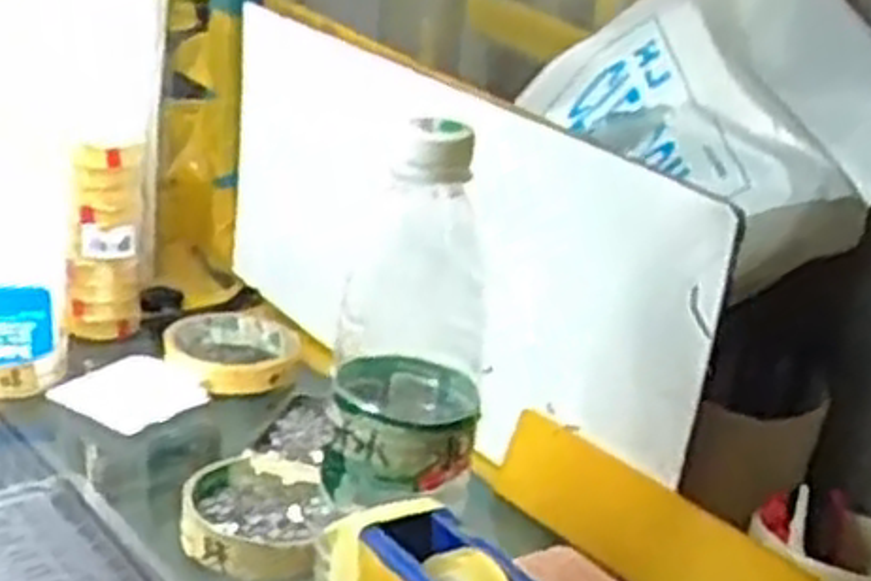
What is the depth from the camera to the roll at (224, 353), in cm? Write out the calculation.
Edge pixels: (163, 353), (301, 353)
Actual size parallel to the image plane ≈ 9.1 cm
Apparent size = 301 − 163 = 138 px
Focal length ≈ 1230 px
Distance = focal length × actual size ÷ apparent size = 1230 × 9.1 ÷ 138 = 81.1 cm
